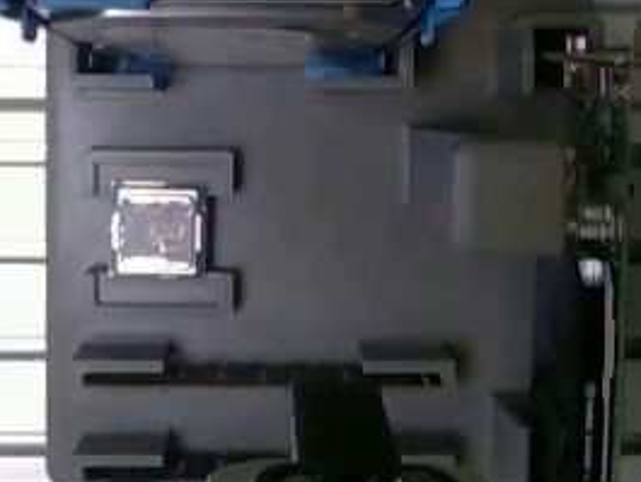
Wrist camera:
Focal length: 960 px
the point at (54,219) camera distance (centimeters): 37.4
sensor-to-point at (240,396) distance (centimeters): 38.7
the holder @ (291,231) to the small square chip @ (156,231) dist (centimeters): 5.3
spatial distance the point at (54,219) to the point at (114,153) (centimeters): 3.7
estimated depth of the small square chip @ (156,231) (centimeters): 36.6
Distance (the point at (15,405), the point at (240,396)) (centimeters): 9.2
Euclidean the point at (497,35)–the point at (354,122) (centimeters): 6.5
